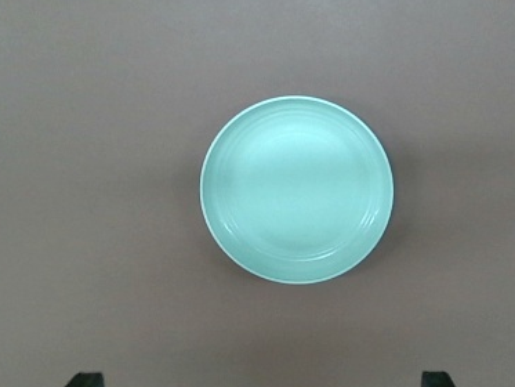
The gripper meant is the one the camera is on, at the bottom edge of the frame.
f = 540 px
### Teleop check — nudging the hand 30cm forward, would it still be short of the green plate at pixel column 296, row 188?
yep

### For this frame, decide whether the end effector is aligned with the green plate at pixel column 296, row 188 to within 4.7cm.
yep

